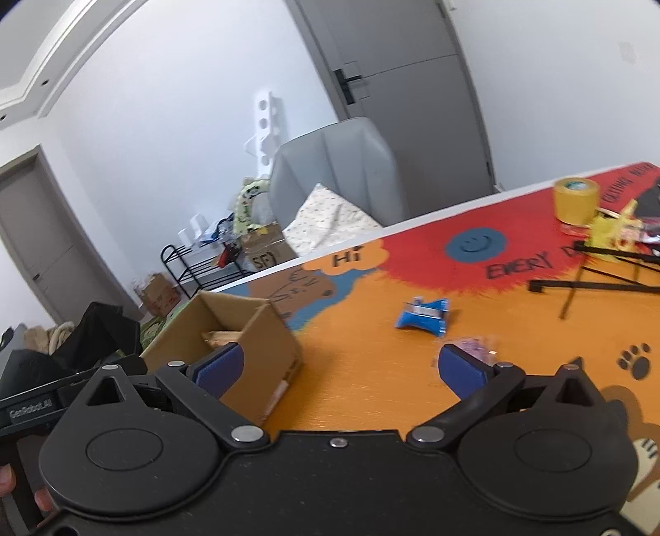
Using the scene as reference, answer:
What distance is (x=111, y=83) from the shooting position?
1.532 m

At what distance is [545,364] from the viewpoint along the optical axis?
243 millimetres

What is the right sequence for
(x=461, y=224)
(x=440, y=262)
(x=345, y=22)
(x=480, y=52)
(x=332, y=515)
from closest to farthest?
(x=332, y=515) < (x=440, y=262) < (x=461, y=224) < (x=480, y=52) < (x=345, y=22)

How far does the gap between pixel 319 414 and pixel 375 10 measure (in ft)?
6.541

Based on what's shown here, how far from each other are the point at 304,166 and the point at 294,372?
885mm

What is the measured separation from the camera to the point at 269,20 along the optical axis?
1385 millimetres

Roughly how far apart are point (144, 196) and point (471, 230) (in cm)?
247.0

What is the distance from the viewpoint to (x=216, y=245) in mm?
2247

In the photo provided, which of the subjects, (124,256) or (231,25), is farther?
(124,256)

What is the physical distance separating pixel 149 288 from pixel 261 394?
2551 mm

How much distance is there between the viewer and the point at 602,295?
26.0cm

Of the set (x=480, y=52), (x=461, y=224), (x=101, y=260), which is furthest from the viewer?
(x=101, y=260)

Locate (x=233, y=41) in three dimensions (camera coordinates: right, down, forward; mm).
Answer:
(-663, -1455, 1455)

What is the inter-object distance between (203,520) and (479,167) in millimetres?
2190

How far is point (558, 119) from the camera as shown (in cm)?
82.1

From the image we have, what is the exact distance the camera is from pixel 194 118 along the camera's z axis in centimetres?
174.9

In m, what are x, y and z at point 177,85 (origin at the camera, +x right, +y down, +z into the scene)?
(-1.099, -1.271, 1.607)

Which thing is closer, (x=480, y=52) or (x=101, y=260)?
(x=480, y=52)

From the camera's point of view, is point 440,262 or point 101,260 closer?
point 440,262

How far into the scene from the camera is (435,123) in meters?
1.720

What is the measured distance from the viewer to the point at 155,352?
0.353 m

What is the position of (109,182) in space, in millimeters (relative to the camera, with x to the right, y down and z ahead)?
(-1939, -760, 2003)

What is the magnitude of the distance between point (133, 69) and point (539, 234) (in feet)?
8.295
